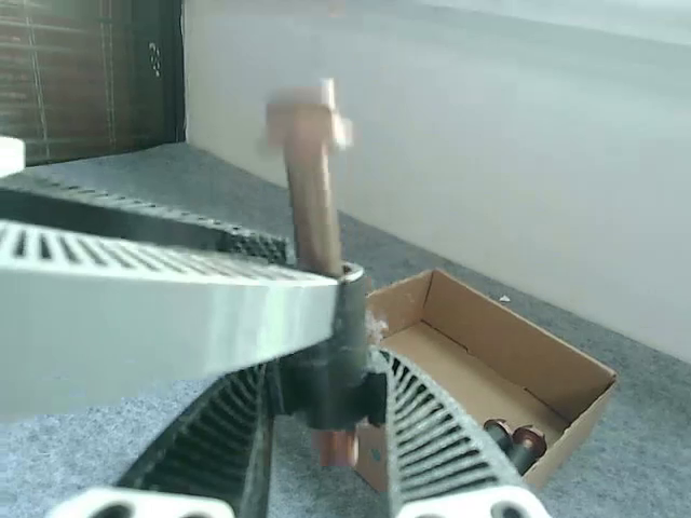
### depth from camera for the sleeve located at (342, 356)
No need to be exact. Don't use digits.
one hundred four millimetres

### depth from camera for the surface at (464, 290)
No need to be exact. Don't use digits.
three hundred seventy-four millimetres

### depth from camera for the surface at (618, 403)
No need to be exact. Don't use digits.
three hundred sixty millimetres

### depth from camera for the surface at (279, 256)
No need to be exact. Don't use digits.
one hundred twenty-five millimetres

### depth from camera for the surface at (483, 142)
No need to be exact. Don't use digits.
four hundred seventy-six millimetres

